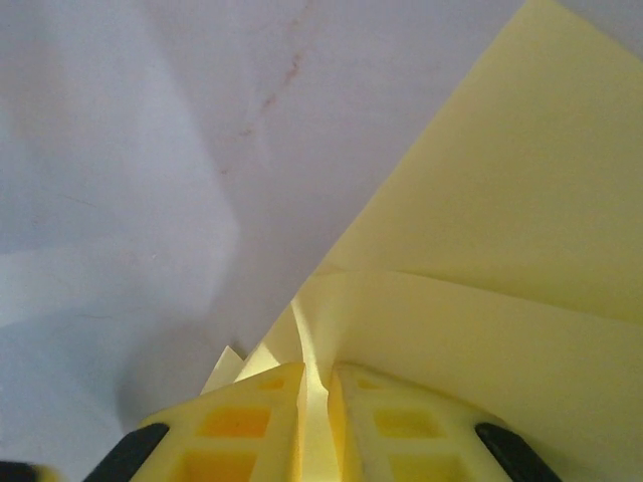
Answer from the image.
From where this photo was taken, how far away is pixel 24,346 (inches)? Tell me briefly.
Looking through the camera, pixel 24,346 is about 7.8 inches away.
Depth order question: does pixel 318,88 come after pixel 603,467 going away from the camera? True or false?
True
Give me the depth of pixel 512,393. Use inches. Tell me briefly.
Along the camera's viewing axis, pixel 512,393 is 2.6 inches out.
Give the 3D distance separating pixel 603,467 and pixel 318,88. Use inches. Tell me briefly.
The 3D distance between pixel 603,467 and pixel 318,88 comes to 3.3 inches.
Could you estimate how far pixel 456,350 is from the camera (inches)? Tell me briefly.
Looking through the camera, pixel 456,350 is about 2.8 inches away.
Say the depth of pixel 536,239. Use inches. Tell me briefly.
Pixel 536,239 sits 2.4 inches from the camera.
